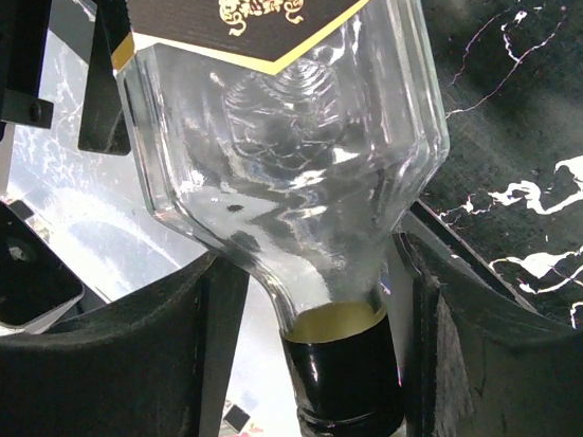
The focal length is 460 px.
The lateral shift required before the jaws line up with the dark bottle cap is 7 mm to the right.
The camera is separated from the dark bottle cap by 110 mm.
